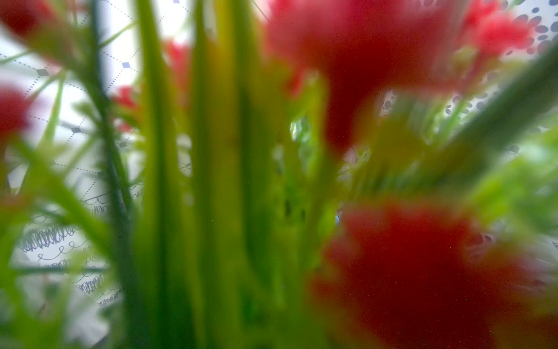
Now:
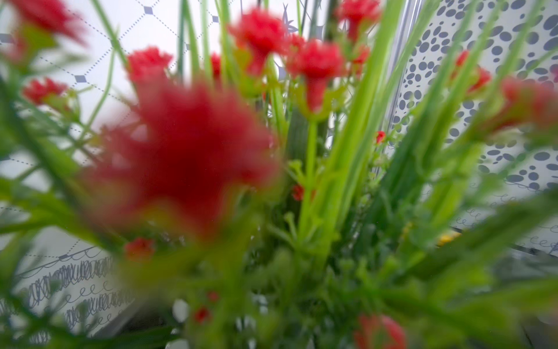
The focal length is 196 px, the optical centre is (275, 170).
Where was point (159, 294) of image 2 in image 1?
moved
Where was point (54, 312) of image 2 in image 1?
hidden
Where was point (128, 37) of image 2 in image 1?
out of view
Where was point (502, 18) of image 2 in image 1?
out of view
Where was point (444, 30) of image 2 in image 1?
out of view
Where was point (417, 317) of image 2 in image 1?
moved
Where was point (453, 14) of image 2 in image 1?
out of view
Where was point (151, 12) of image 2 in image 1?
out of view
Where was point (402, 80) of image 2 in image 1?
hidden
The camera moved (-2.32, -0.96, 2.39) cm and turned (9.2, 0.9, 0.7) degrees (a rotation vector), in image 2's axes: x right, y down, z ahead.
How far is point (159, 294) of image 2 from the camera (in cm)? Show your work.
In image 1: it moved, so can't triangulate
Depth ≈ 6.8 cm
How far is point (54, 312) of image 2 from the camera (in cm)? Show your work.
In image 1: hidden, so can't triangulate
Depth ≈ 20.8 cm
